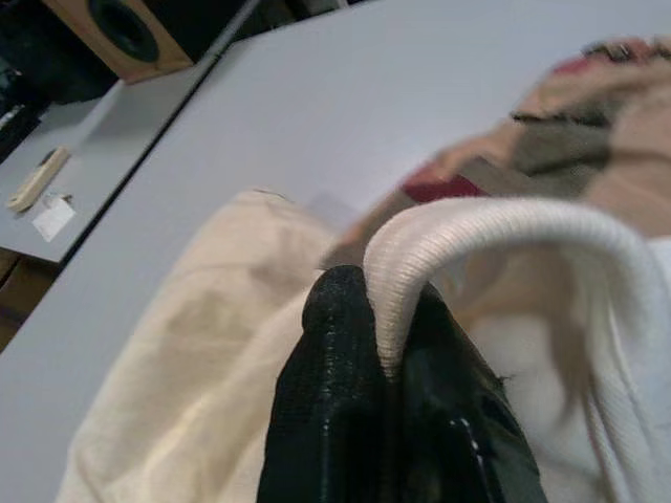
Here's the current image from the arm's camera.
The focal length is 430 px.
A string stretched from the spot at 473,222 to the spot at 172,330 would measure 198 mm.
Seen from the camera, the spot at 172,330 lies at a depth of 223 mm.
The spot at 375,346 is at a depth of 63 mm.
Measured point to point, the spot at 568,380 and the spot at 375,346 are 42 mm apart.
The estimated depth of the spot at 473,222 from the camera is 63 mm.
Of the spot at 452,223 and the spot at 174,62, the more distant from the viewpoint is the spot at 174,62.
